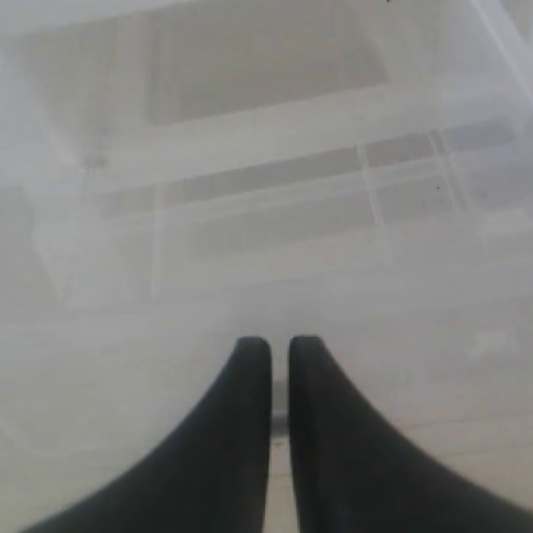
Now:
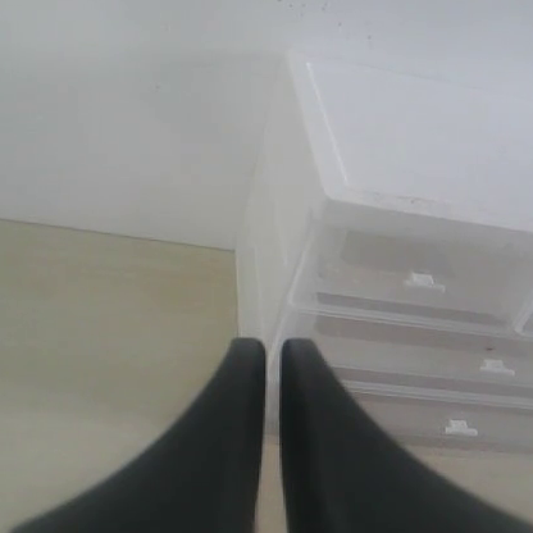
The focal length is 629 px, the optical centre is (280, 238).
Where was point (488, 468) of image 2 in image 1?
out of view
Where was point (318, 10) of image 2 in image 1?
out of view
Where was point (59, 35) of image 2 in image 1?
out of view
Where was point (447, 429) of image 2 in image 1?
[472, 353]
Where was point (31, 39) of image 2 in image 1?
out of view
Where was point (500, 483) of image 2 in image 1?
out of view
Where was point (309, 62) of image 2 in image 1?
out of view
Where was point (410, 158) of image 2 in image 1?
out of view
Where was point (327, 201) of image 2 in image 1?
out of view
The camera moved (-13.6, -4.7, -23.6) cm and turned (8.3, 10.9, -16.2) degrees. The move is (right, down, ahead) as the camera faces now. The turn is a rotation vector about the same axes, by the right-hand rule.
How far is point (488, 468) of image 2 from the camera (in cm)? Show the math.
Match in image 1: out of view, so can't triangulate
Depth ≈ 55.2 cm
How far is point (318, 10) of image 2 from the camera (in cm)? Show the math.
Match in image 1: out of view, so can't triangulate
Depth ≈ 57.5 cm
